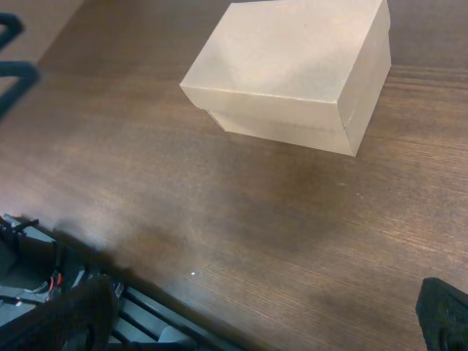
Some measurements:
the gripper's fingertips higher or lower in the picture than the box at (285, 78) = Lower
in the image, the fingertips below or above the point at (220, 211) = Below
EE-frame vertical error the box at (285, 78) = Up 1 inch
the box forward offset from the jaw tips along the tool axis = 10 inches
